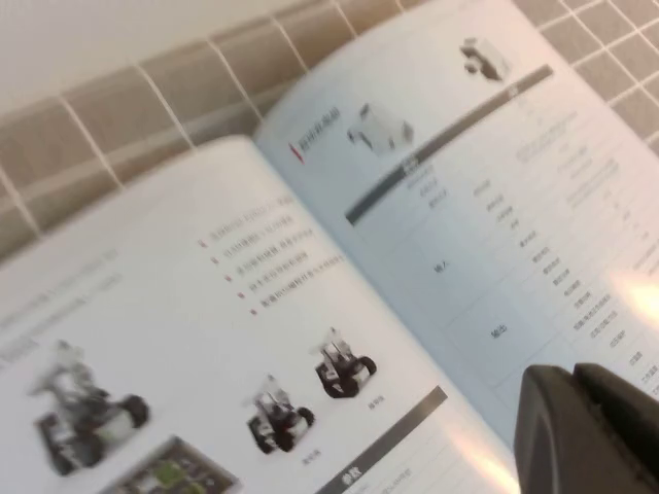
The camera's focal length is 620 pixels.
From where the camera sits, does the surface at (419,169) lie nearer than the surface at (218,376)?
A) Yes
B) No
B) No

Need the farther of the surface at (514,156) and the surface at (140,270) from the camera.
A) the surface at (514,156)
B) the surface at (140,270)
A) the surface at (514,156)

Can you measure the surface at (218,376) to the surface at (419,169)?
A) 35.0 cm
B) 23.9 cm
C) 16.3 cm
D) 51.1 cm
C) 16.3 cm

How far into the scene is the surface at (312,257), counting from the camera?
A) 48.7 cm
B) 34.7 cm
B) 34.7 cm

